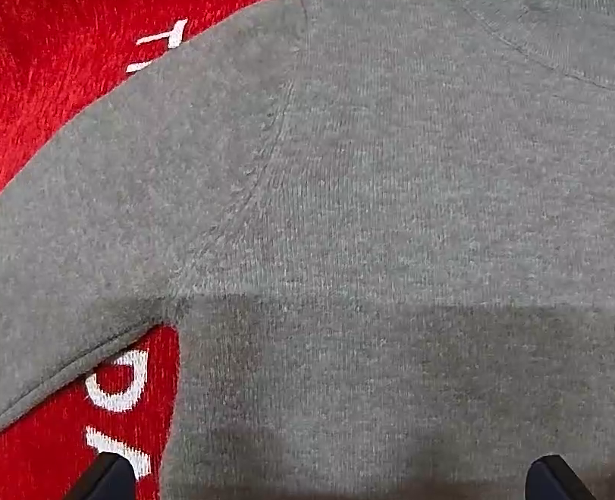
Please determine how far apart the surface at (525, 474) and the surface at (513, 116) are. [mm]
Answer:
That's roughly 154mm.
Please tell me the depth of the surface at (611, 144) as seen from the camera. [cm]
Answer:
About 18cm from the camera.
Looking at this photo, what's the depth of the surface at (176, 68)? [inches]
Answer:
9in from the camera.
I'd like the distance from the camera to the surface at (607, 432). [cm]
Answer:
I'd say 15cm.
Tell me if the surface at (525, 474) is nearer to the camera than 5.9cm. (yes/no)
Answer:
No
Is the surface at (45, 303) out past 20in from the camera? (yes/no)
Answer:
No
